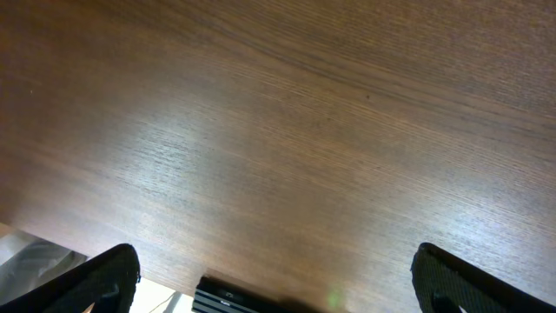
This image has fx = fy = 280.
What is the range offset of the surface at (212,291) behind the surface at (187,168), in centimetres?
7.3

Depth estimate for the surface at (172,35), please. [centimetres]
25.9

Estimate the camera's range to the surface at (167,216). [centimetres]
36.9

